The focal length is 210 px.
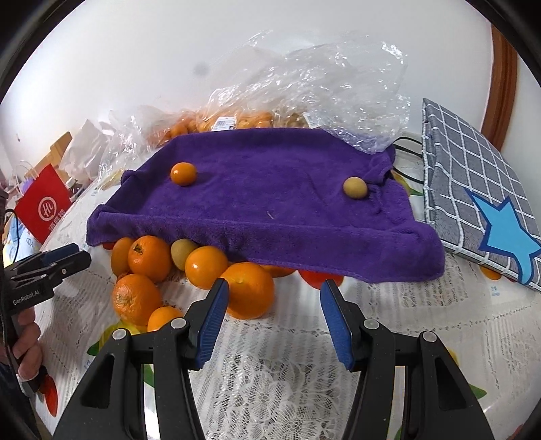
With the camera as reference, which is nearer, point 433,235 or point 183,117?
point 433,235

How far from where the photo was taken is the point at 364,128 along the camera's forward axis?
253 millimetres

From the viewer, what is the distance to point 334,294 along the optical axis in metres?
0.101

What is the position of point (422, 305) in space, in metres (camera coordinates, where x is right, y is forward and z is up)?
(0.117, 0.127, -0.060)

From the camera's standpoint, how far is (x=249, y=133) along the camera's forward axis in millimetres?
300

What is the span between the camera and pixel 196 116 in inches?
16.36

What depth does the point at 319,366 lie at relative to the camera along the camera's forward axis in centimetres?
11.1

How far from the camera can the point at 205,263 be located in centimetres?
14.3

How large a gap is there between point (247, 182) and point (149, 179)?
0.151 metres

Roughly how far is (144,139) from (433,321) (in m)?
0.523

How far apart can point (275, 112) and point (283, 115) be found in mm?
27

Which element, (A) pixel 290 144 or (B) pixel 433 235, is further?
(A) pixel 290 144

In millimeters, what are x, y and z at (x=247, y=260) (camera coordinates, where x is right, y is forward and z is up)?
(-22, 170, -25)

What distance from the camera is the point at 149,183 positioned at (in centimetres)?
26.1

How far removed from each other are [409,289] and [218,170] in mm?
266

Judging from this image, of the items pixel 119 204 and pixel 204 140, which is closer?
pixel 119 204

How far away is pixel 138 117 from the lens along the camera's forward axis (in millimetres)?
303

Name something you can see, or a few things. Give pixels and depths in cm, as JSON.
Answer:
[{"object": "yellowish fruit", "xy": [355, 188], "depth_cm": 20.0}, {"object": "desk", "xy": [304, 372], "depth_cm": 11.0}]
